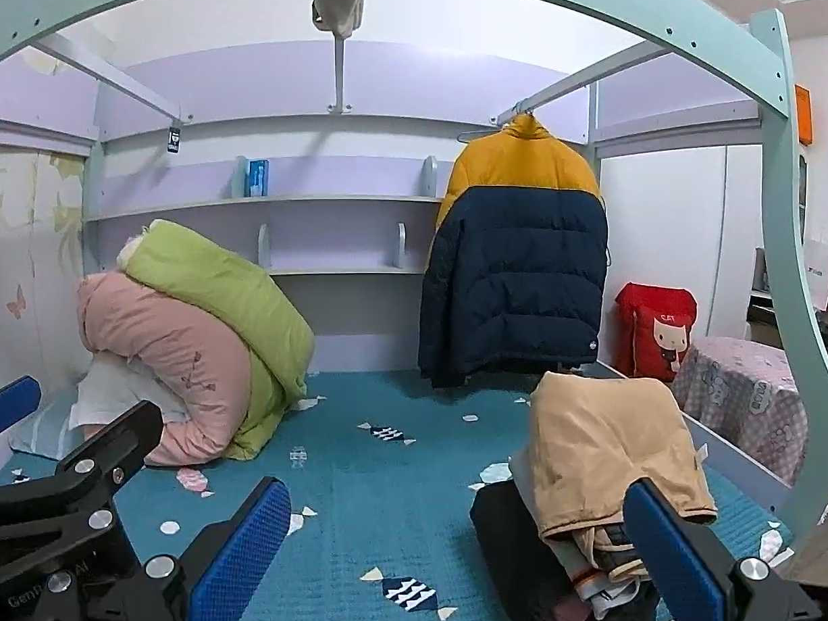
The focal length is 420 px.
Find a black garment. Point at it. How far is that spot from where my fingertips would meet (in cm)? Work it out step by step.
Where the fingertips would meet: pixel (457, 480), depth ~ 12.9 cm
Black garment: pixel (515, 274), depth ~ 120.3 cm
Forward = object depth - fingertip depth = 120.3 - 12.9 = 107.4 cm
Right of the fingertips ~ 18.0 cm
Down from the fingertips ~ -30.6 cm
Straight-line distance = sqrt(forward**2 + right**2 + down**2) = sqrt(107.4**2 + 18.0**2 + (-30.6)**2) = 113.1 cm
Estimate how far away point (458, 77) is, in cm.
122.1
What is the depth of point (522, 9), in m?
1.165
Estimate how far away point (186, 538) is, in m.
0.616
